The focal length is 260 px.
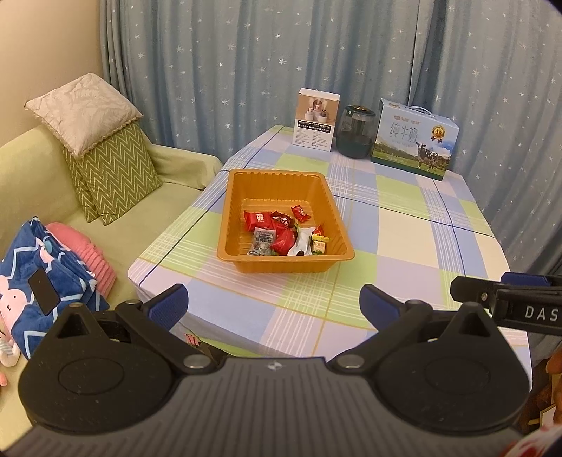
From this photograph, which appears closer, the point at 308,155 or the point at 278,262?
the point at 278,262

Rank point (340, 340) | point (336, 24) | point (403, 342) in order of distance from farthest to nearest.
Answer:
1. point (336, 24)
2. point (340, 340)
3. point (403, 342)

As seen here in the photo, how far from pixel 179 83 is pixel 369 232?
1.112 meters

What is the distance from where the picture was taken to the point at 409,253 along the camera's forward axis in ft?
1.653

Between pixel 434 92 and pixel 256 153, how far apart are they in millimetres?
710

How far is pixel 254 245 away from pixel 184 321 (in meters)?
0.180

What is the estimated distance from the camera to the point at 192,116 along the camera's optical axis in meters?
1.212

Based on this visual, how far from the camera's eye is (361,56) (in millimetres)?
851

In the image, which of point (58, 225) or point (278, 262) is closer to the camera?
point (278, 262)

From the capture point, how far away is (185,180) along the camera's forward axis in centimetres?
123.8

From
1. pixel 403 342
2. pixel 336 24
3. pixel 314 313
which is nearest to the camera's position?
pixel 403 342

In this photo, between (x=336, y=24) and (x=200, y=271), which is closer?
(x=200, y=271)

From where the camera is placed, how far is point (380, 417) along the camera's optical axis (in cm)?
4.0

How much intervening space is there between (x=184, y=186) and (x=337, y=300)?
3.395ft

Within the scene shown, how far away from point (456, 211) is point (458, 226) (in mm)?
79

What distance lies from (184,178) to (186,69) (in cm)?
54.6

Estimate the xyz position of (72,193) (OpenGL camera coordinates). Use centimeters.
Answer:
(-91.9, 13.3, -93.0)

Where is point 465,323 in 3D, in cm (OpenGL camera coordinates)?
(6.7, -3.5, -6.9)

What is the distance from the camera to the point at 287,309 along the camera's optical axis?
15.42 inches

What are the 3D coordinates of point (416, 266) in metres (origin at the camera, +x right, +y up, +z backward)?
(0.288, -0.090, -0.474)

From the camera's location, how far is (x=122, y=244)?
0.904 metres

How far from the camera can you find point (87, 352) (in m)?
0.053

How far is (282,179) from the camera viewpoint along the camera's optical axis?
0.590 metres
